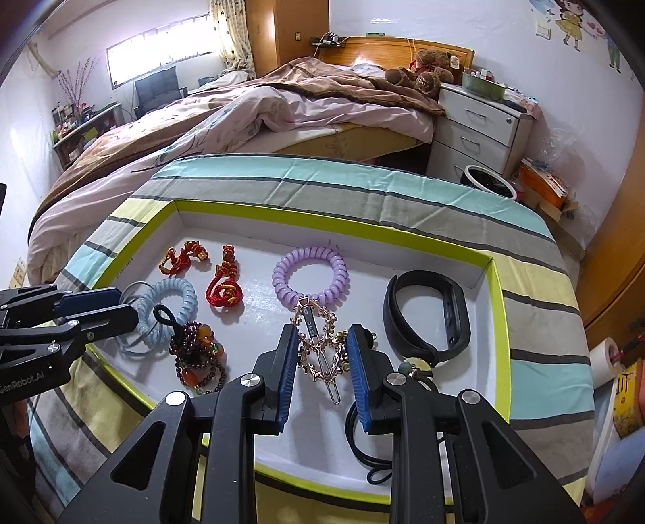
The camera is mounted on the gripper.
**Question:** If I'm looking through this camera, how far away is the point at (392, 430) in cm? No need to be exact. Leave out the unit.
**Answer:** 7

**Question:** If I'm looking through this camera, how far away is the point at (425, 216) in cm? No need to be exact. Leave out the unit.
**Answer:** 22

**Question:** If I'm looking through this camera, how far away is the point at (310, 359) in cm? No need to be exact. Leave out the unit.
**Answer:** 13

**Question:** If I'm looking through this camera, how far away is the point at (261, 180) in cm? No need to be exact. Leave out the unit.
**Answer:** 27

